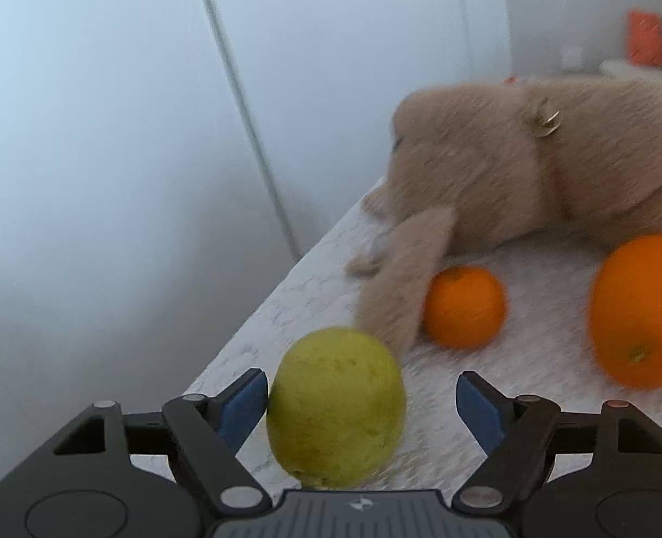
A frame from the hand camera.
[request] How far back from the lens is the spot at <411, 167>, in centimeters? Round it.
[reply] 21 cm
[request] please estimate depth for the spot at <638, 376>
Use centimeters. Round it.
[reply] 13 cm
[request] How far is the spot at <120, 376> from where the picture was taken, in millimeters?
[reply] 422 mm
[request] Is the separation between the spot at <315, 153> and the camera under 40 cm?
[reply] nope
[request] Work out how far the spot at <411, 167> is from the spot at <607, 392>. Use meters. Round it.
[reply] 0.15 m
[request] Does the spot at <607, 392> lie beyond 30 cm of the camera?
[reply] nope
